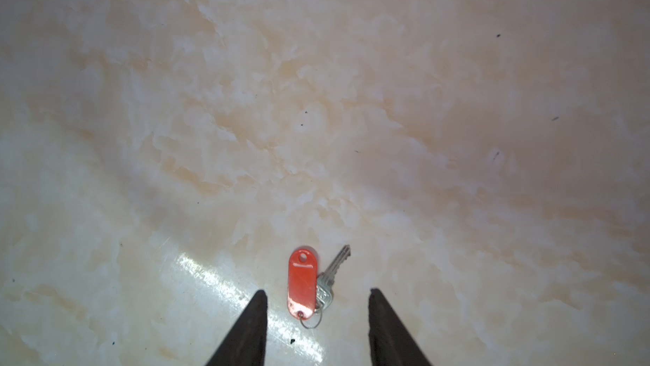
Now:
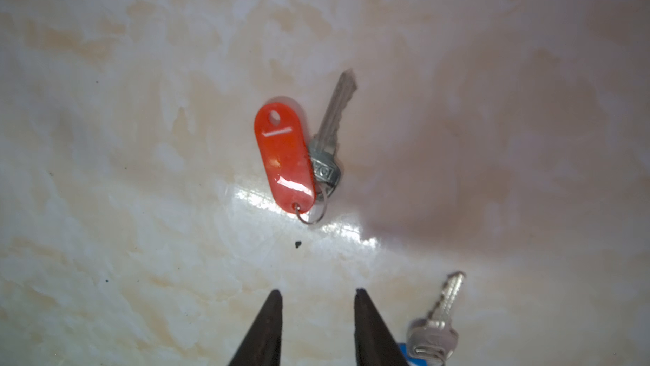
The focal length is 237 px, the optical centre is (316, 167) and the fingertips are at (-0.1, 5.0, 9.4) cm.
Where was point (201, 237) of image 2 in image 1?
[222, 321]
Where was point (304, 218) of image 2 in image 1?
[305, 323]
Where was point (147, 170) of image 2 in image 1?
[204, 263]
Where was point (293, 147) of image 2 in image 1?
[309, 276]
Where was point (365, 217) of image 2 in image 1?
[341, 332]
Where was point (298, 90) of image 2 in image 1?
[319, 247]
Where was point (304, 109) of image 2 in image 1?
[320, 257]
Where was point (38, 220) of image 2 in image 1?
[82, 275]
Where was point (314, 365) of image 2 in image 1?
out of view
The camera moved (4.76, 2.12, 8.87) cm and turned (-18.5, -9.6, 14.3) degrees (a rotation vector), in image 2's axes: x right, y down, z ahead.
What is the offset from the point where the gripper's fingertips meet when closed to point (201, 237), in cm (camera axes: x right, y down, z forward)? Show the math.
Same point in image 1: (222, 321)
Lens distortion: small
Corrected for the turn = (222, 321) rotated by (18.5, 9.6, -14.3) degrees = (300, 236)
Disparity in x = 300 - 201 = 99 px
Pixels from centre = 300 - 316 = -16 px
Depth = (focal length * move right - pixels from centre * move ahead) / disparity = (237 * 4.76 - (-16) * 8.87) / 99 = (1128.12 - (-141.92)) / 99 = 1270.04 / 99 = 12.8 cm
Right of the camera: about -6.3 cm
Down from the camera: about 3.5 cm
From the fingertips = (right, down, depth) - fingertips = (-6.3, 3.5, 12.8) - (-0.1, 5.0, 9.4) = (-6.2, -1.5, 3.4) cm
Would the fingertips close on that exact spot? no
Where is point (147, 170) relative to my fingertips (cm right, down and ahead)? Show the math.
Same point in image 1: (204, 263)
Lens distortion: small
Corrected for the turn = (204, 263) rotated by (18.5, 9.6, -14.3) degrees = (271, 196)
Disparity in x = 271 - 147 = 124 px
Pixels from centre = 271 - 316 = -45 px
Depth = (focal length * move right - pixels from centre * move ahead) / disparity = (237 * 4.76 - (-45) * 8.87) / 124 = (1128.12 - (-399.15)) / 124 = 1527.27 / 124 = 12.3 cm
Right of the camera = (x - centre x) * depth / focal length = (147 - 316) * 12.3 / 237 = -8.8 cm
Down from the camera = (y - centre y) * depth / focal length = (170 - 167) * 12.3 / 237 = 0.2 cm
From the fingertips = (right, down, depth) - fingertips = (-8.8, 0.2, 12.3) - (-0.1, 5.0, 9.4) = (-8.7, -4.8, 2.9) cm
Would the fingertips close on that exact spot? no
